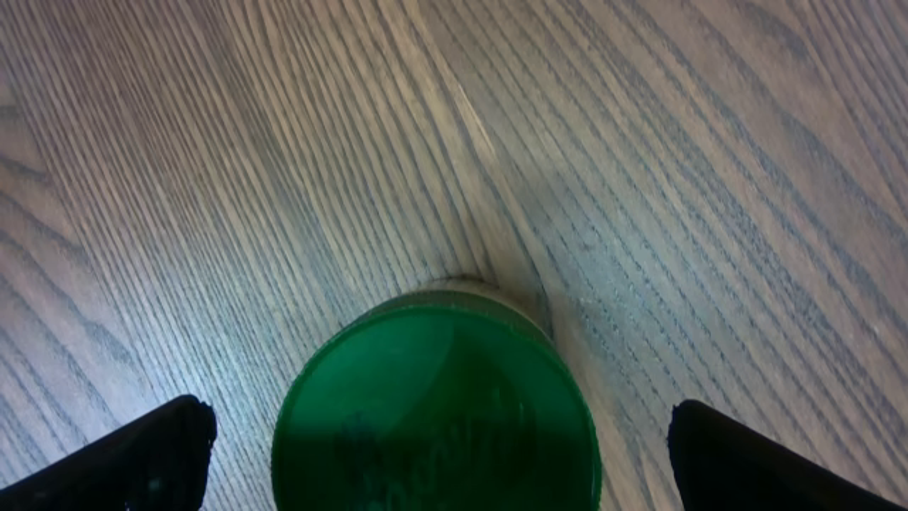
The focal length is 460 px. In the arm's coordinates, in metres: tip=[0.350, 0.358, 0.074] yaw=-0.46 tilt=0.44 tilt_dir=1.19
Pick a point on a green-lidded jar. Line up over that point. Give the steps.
Green-lidded jar: at (433, 405)
Where the gripper would land: (448, 422)
Offset right in the picture ≈ -0.003 m
Offset up in the picture ≈ 0.006 m
Picture right, in the arm's axes = (cos(yaw), sin(yaw)) = (cos(-0.46), sin(-0.46)) = (0.896, -0.444)
Picture up, in the arm's axes = (-sin(yaw), cos(yaw)) = (0.444, 0.896)
Move = offset right × picture right + offset up × picture up = -0.003 × (0.896, -0.444) + 0.006 × (0.444, 0.896) = (0.000, 0.007) m
Target = tip + move = (0.350, 0.358) + (0.000, 0.007) = (0.350, 0.365) m
Distance to move = √(0.000² + 0.007²) = 0.007 m
Lined up already (within 0.02 m)? 0.007 < 0.02, so yes
